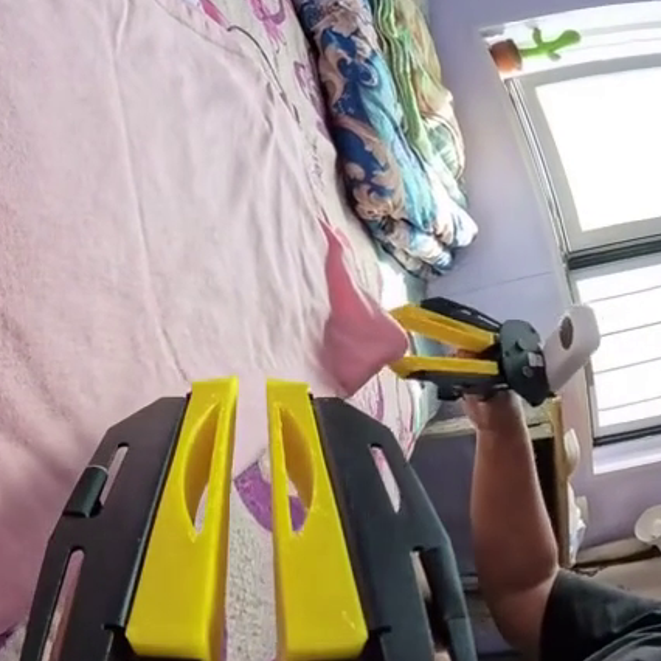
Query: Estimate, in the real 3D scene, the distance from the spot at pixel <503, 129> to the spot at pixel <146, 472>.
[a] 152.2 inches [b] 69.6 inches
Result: [b]
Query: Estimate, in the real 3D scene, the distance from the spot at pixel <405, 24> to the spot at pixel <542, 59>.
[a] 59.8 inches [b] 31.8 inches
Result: [b]
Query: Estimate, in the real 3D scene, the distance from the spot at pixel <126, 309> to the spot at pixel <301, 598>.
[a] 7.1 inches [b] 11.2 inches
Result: [a]
